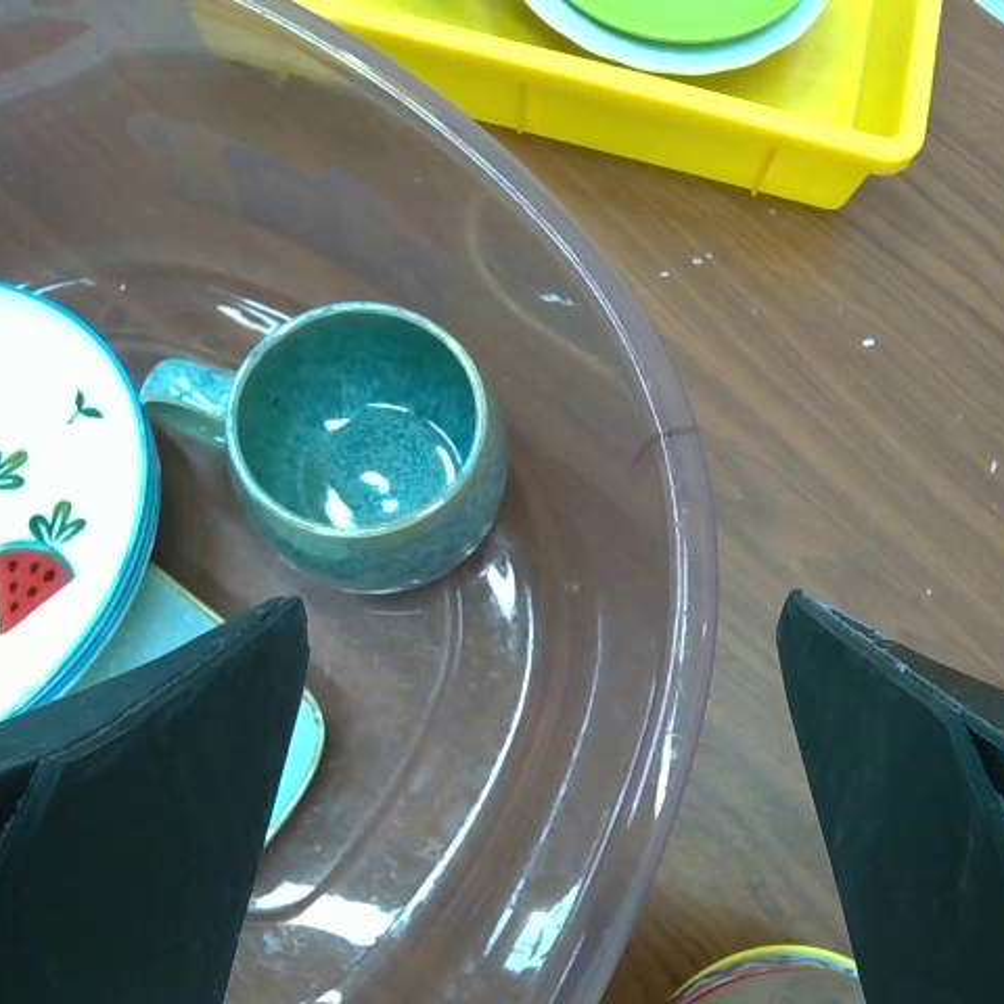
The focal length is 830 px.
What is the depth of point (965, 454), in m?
0.400
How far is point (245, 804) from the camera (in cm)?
12.0
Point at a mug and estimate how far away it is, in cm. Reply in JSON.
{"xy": [356, 423], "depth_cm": 36.8}
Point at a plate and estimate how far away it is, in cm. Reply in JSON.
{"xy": [9, 454], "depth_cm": 32.5}
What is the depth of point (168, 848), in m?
0.096
